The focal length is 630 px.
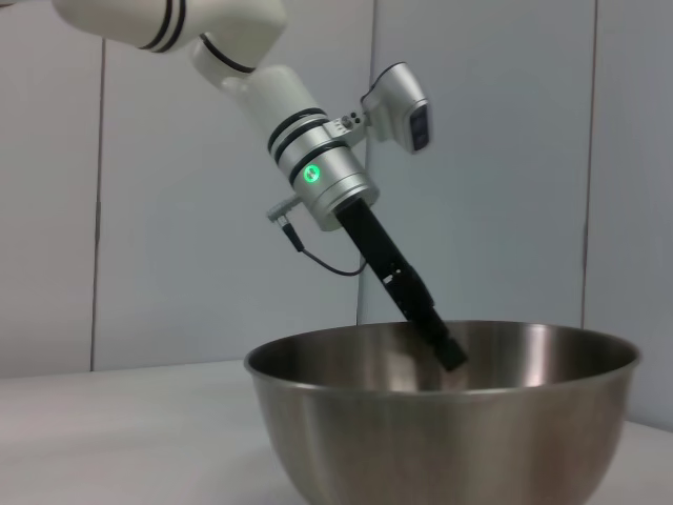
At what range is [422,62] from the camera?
0.928 m

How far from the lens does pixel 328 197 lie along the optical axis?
1.622 ft

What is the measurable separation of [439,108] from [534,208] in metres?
0.217

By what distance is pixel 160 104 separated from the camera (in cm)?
82.1

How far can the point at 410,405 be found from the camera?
0.301m

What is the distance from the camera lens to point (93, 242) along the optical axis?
0.786m

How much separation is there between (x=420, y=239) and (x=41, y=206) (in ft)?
1.651

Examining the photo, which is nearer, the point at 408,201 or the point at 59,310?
the point at 59,310

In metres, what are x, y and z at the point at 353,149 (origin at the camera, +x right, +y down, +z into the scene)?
(0.016, -0.168, 1.023)

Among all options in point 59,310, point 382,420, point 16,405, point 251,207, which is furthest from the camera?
point 251,207

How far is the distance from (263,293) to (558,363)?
0.537 m

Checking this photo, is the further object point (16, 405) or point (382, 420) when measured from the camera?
point (16, 405)

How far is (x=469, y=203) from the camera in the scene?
86.3 cm

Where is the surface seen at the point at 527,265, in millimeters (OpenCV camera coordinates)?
(228, 14, 792)

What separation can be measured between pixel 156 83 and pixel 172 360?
36.2cm

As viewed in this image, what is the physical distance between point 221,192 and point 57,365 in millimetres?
301

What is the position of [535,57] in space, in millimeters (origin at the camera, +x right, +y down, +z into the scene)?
(232, -238, 776)

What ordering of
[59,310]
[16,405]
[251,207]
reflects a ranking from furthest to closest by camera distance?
[251,207] → [59,310] → [16,405]

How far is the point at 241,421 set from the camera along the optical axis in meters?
0.629

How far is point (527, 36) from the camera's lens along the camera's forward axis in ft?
2.576

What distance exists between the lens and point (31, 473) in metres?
0.477

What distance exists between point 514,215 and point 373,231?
37.3 cm
